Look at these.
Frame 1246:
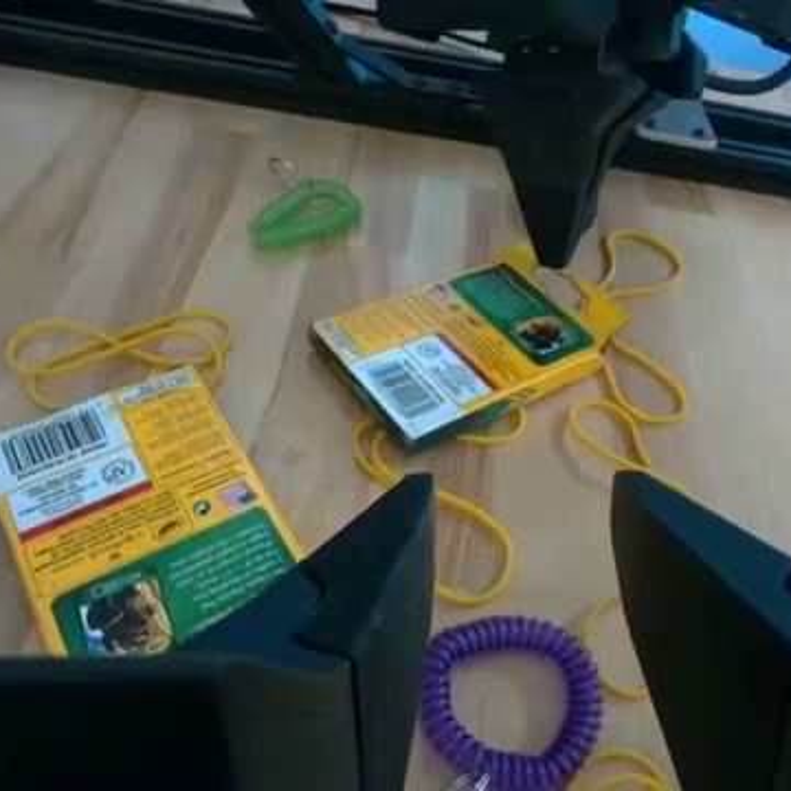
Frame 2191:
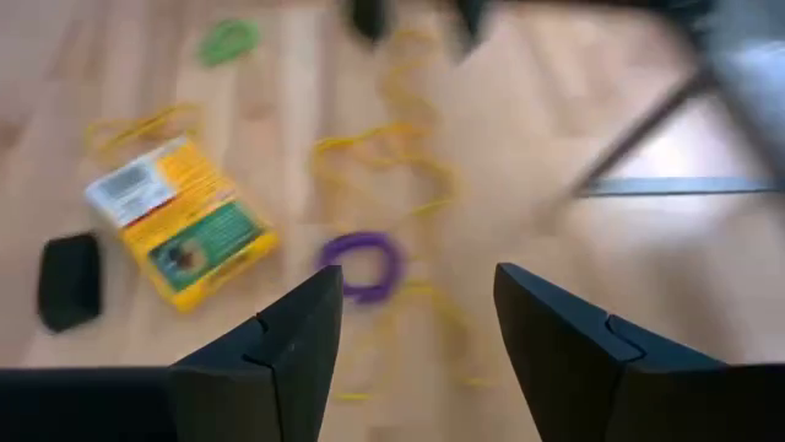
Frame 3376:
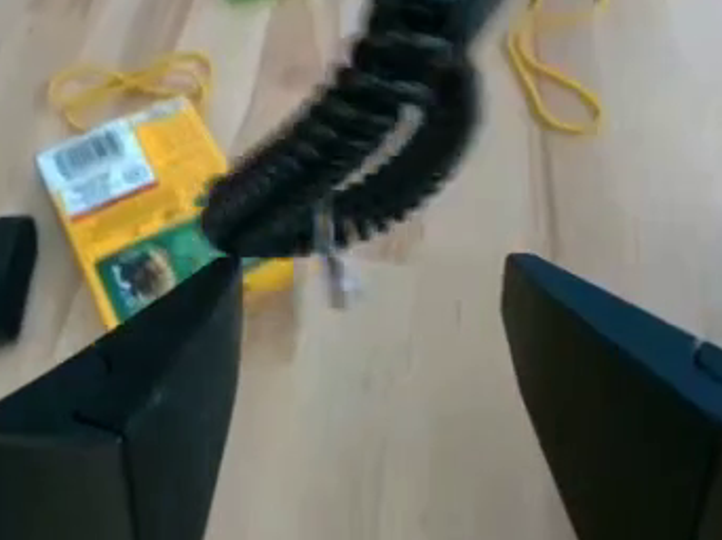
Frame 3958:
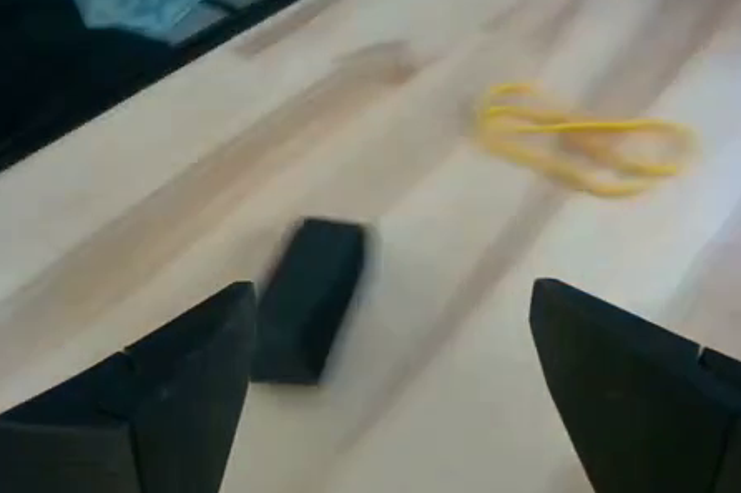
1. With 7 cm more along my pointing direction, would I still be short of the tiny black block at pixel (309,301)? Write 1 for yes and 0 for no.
0
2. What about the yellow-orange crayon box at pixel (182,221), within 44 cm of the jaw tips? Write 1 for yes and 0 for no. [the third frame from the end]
1
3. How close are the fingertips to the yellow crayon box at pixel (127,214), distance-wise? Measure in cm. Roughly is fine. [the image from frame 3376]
about 19 cm
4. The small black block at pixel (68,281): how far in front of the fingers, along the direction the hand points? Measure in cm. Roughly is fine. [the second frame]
about 9 cm
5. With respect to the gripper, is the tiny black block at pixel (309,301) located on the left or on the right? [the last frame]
left
